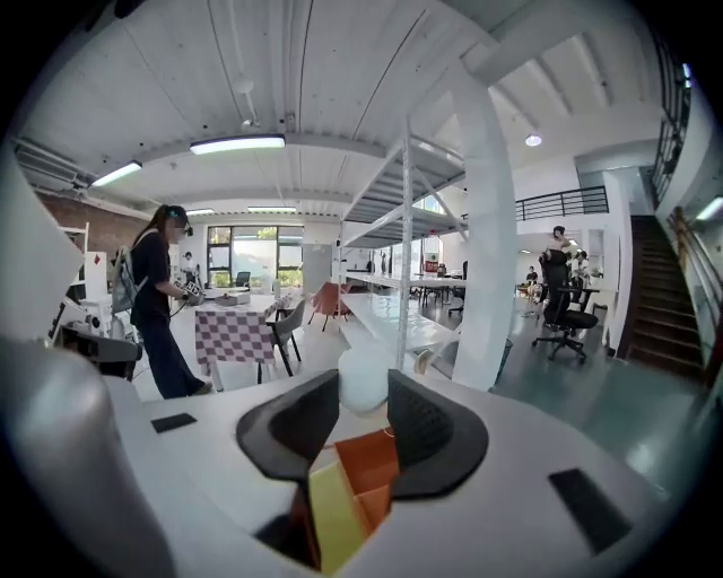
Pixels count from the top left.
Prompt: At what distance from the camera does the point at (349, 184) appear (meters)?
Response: 3.5

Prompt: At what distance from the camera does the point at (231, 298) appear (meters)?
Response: 1.3

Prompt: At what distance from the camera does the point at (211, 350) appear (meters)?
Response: 1.1

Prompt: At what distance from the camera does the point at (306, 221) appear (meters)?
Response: 5.2

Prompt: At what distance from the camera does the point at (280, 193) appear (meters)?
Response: 3.3

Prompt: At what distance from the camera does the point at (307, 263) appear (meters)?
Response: 5.4

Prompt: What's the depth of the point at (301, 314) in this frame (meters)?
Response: 1.6

